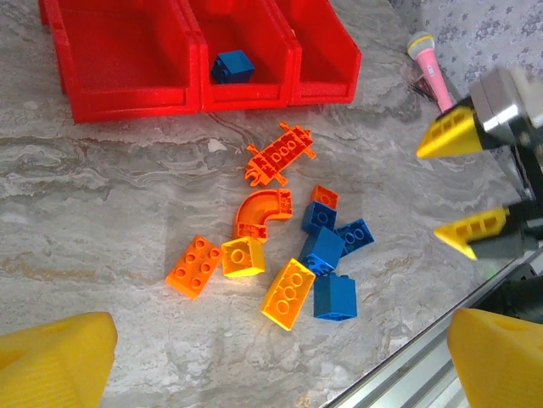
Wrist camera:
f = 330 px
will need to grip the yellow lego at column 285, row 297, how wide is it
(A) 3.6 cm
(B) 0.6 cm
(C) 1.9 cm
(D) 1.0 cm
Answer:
A
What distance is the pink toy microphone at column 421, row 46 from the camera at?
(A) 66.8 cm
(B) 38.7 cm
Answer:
A
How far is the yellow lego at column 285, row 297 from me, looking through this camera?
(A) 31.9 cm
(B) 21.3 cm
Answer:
A
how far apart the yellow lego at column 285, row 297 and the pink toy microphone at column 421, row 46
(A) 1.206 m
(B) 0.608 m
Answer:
B
